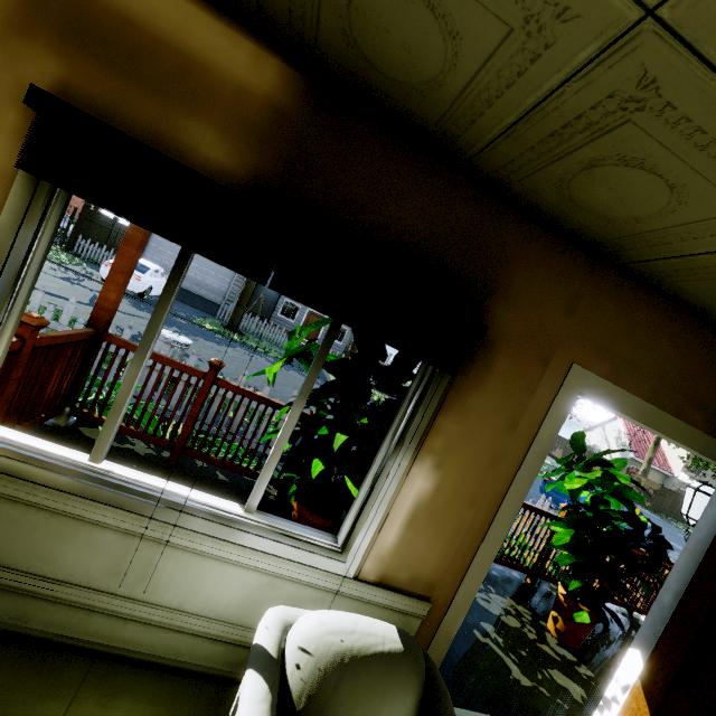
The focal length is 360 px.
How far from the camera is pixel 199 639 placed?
1779 millimetres

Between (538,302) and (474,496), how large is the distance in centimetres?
110

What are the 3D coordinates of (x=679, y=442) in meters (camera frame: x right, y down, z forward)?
(1.94, 0.51, 2.16)

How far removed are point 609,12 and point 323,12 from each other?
87cm

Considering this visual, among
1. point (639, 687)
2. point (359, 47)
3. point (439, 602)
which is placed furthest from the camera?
point (639, 687)

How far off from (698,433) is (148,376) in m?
4.19

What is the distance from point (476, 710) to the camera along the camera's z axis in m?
2.32

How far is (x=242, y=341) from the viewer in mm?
16188

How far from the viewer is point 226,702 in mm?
1729

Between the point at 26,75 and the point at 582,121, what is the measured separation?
201 centimetres

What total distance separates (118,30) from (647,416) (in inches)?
124

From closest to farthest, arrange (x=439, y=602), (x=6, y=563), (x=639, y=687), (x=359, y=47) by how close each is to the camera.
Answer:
(x=359, y=47)
(x=6, y=563)
(x=439, y=602)
(x=639, y=687)

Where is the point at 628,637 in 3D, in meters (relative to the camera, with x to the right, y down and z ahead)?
(3.25, 3.35, 4.30)

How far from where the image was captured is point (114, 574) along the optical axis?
1.66 m

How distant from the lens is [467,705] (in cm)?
233

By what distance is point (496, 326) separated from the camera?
185 centimetres

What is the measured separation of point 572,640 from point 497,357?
11.4 feet

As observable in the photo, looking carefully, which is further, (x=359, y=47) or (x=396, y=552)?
(x=396, y=552)

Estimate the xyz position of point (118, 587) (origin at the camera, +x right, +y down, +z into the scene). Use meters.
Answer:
(-1.12, 1.07, 1.67)

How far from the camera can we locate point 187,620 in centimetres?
174

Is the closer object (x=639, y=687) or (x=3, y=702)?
(x=3, y=702)

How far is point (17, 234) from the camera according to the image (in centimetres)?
136

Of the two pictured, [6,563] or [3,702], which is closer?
[3,702]
